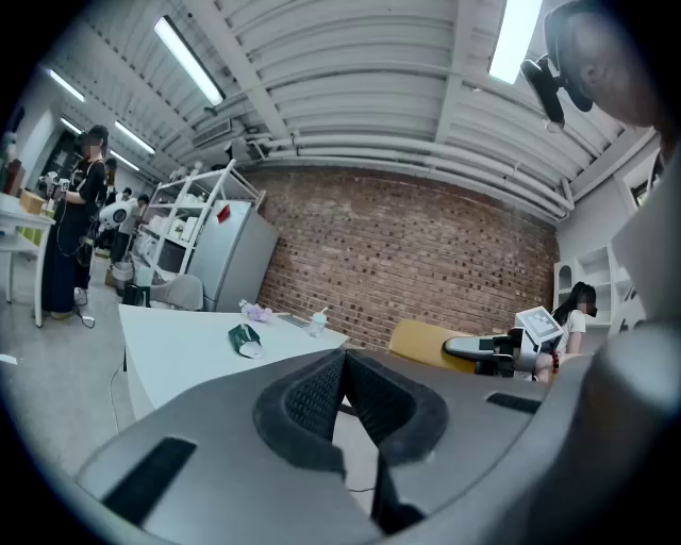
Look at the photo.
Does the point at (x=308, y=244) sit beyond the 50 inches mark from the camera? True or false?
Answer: true
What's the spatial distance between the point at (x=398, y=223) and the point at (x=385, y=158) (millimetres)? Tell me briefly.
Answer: Going straight from the point at (x=398, y=223) to the point at (x=385, y=158) covers 767 millimetres.
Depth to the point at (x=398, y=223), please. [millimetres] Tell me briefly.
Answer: The distance from the camera to the point at (x=398, y=223) is 1544 millimetres.
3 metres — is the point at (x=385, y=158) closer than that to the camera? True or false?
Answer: true
